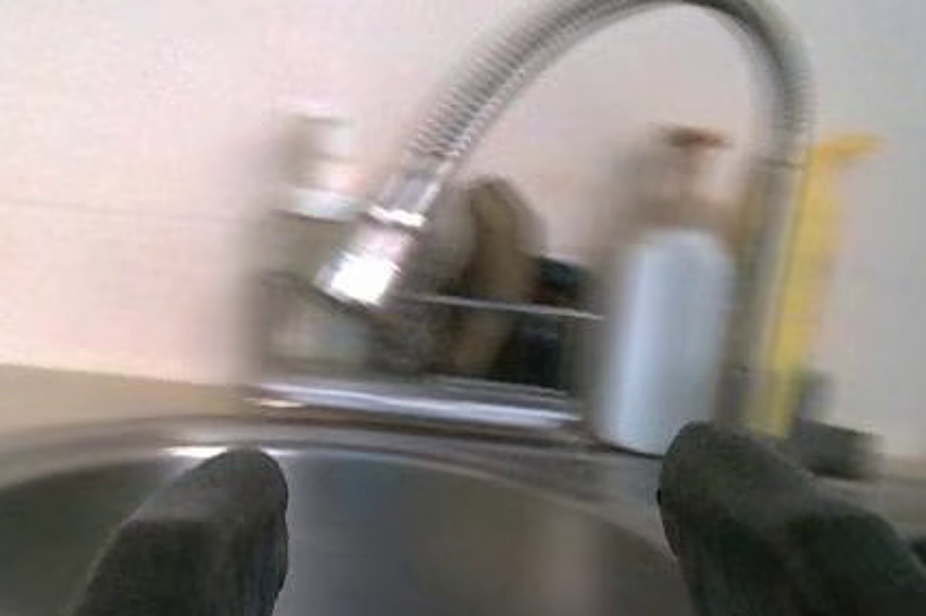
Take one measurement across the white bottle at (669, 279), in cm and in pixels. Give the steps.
Actual size ≈ 18.9 cm
Edge pixels: (648, 451), (688, 129)
Size in pixels = √((688 - 648)² + (451 - 129)²) = 324 px
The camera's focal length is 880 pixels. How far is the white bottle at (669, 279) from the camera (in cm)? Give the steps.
Distance from the camera = focal length × actual size / size in pixels = 880 × 18.9 / 324 = 51.3 cm
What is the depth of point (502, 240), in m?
0.496
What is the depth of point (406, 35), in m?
0.548
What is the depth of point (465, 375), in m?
0.530
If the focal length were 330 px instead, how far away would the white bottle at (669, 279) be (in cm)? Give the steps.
Distance from the camera = focal length × actual size / size in pixels = 330 × 18.9 / 324 = 19.2 cm
